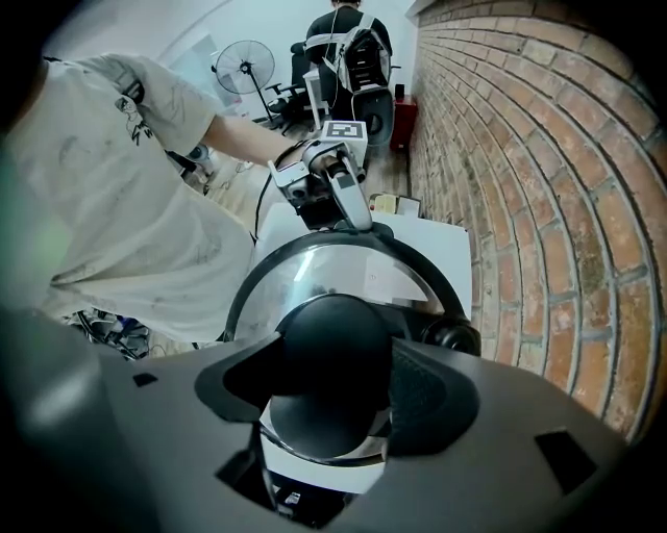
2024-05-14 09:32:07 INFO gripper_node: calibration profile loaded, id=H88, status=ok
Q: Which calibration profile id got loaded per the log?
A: The log shows calibration profile H88 was loaded.
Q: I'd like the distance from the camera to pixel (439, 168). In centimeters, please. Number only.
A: 63.8
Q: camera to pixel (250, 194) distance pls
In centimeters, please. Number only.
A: 159.1
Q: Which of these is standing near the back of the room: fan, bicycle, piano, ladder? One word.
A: Fan
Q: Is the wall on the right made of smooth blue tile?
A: No, the wall on the right is reddish-brown brick.
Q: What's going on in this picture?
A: A wrist or gripper camera looks past a clear, black-rimmed round part at a white table, with a person in a white T-shirt on the left, another person with their back turned, and a brick wall on the right.
